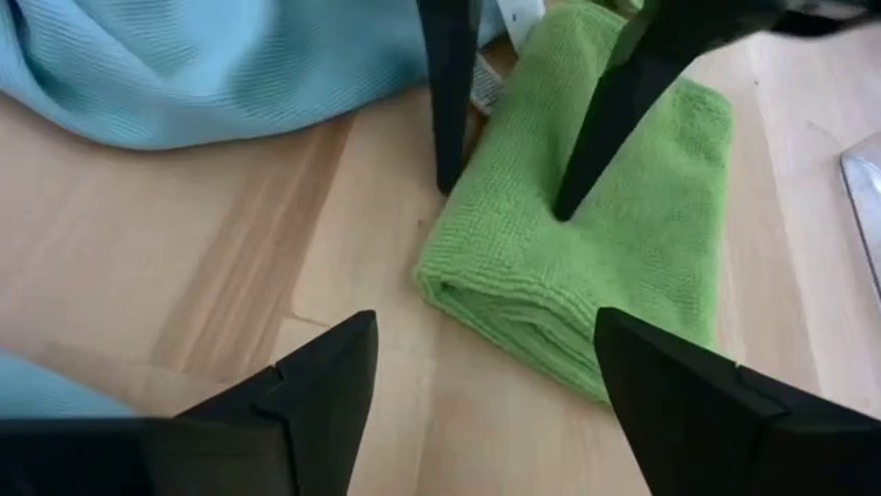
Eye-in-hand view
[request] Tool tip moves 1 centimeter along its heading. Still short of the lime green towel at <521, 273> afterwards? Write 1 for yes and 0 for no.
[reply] 1
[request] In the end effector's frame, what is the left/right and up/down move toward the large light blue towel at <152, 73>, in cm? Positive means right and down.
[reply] (-8.6, -5.8)
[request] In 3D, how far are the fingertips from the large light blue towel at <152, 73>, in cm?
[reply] 10.7
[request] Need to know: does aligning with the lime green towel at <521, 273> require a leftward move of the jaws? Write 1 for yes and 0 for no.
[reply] 0
